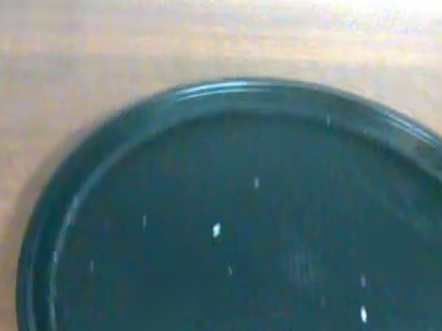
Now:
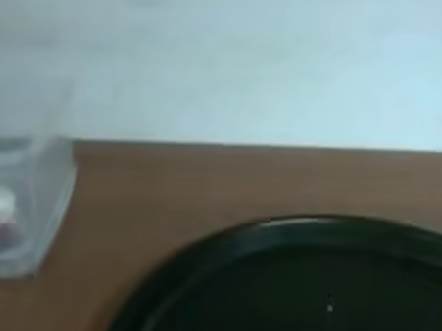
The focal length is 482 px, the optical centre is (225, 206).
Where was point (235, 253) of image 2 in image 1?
[164, 121]
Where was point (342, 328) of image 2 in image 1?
[266, 201]
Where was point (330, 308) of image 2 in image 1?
[257, 181]
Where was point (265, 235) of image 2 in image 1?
[195, 101]
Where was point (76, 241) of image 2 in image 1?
out of view
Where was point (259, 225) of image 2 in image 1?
[189, 90]
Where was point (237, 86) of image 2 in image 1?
out of view
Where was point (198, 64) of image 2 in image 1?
out of view
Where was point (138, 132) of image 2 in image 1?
out of view
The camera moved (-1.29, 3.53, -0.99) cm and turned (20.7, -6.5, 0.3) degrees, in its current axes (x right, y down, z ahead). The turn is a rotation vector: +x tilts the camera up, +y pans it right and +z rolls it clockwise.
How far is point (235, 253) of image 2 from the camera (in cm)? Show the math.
Same point in image 1: (164, 121)
Lens distortion: small
Corrected for the turn = (164, 121) rotated by (-20.7, 6.5, -0.3) degrees = (220, 297)
Shift in y = 297 − 253 = 44 px
Pixels from centre = 297 − 206 = 91 px
Depth = (focal length × move down − pixels from centre × move ahead) / shift = (482 × 3.53 − 91 × (-0.99)) / 44 = (1701.46 − (-90.09)) / 44 = 1791.55 / 44 = 40.7 cm
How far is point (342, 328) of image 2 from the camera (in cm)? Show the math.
Same point in image 1: (266, 201)
Lens distortion: small
Corrected for the turn = (266, 201) rotated by (-20.7, 6.5, -0.3) degrees = (327, 384)
Shift in y = 384 − 328 = 56 px
Pixels from centre = 384 − 206 = 178 px
Depth = (focal length × move down − pixels from centre × move ahead) / shift = (482 × 3.53 − 178 × (-0.99)) / 56 = (1701.46 − (-176.22)) / 56 = 1877.68 / 56 = 33.5 cm
